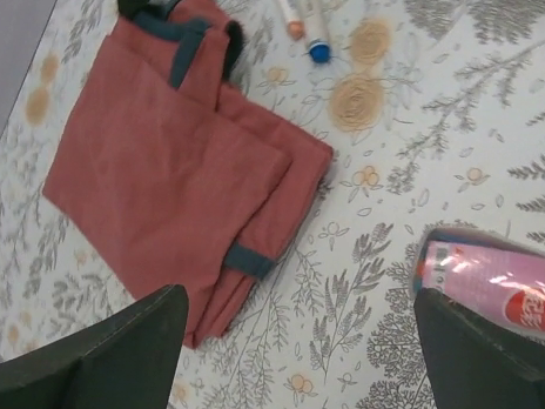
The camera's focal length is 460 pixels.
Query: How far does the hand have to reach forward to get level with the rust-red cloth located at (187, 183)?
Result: 16.8 cm
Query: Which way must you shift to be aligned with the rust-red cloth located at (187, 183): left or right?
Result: Left
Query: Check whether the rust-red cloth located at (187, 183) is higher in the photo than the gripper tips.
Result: Yes
